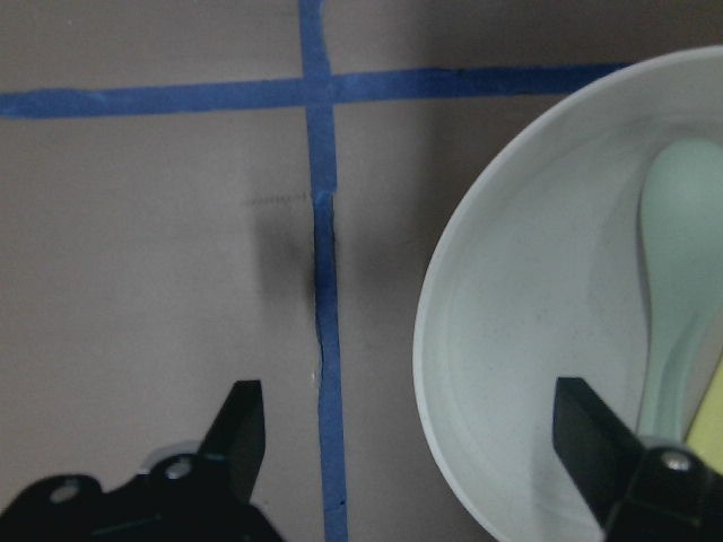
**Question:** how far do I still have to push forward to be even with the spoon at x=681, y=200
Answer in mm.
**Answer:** 57mm

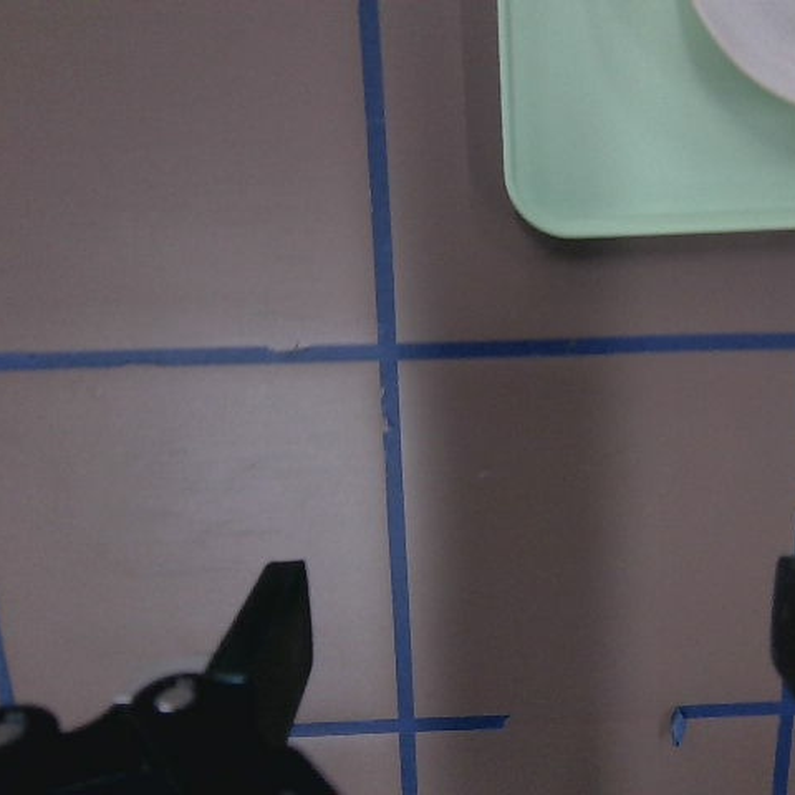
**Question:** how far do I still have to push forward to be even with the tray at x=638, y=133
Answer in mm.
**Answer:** 271mm

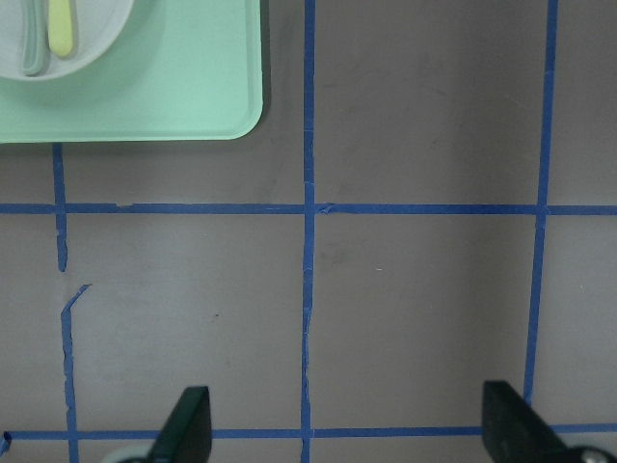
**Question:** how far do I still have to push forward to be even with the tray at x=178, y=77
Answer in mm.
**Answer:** 282mm

